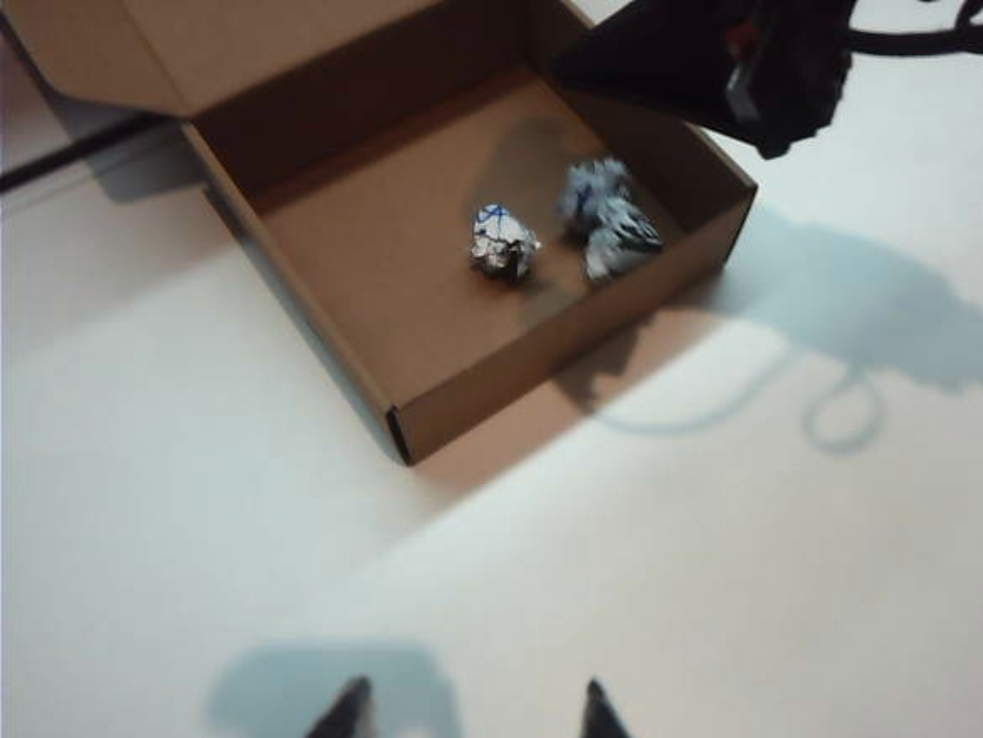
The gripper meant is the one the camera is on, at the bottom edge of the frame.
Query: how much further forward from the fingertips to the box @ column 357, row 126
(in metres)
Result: 0.385 m
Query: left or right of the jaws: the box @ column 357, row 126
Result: left
